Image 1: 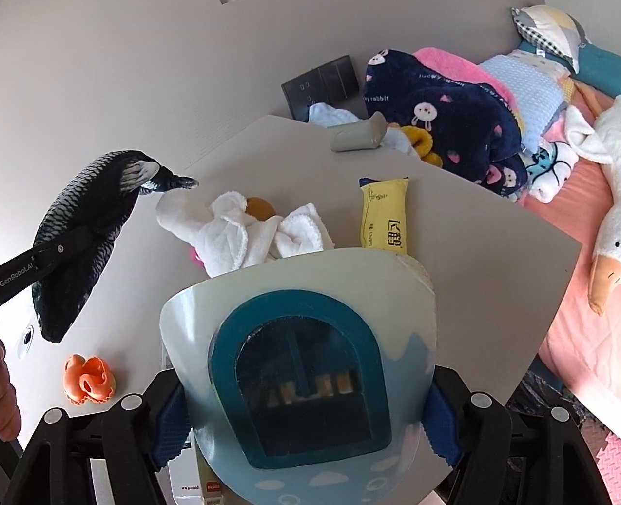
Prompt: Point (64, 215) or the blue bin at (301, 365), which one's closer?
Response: The blue bin at (301, 365)

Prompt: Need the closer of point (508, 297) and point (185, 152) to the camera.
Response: Point (508, 297)

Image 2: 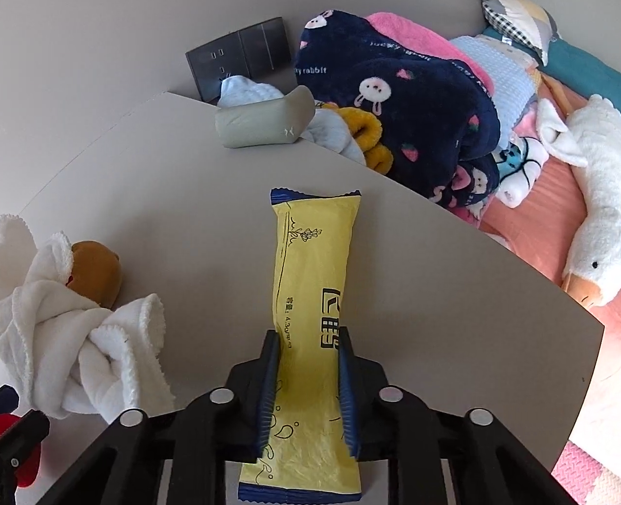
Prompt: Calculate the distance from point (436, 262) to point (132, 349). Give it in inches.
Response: 6 in

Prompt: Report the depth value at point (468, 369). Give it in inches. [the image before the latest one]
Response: 6 in

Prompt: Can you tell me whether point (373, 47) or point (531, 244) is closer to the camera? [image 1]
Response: Point (531, 244)

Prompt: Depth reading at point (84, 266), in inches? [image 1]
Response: 7 in

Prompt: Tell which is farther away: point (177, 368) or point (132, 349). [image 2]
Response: Point (177, 368)

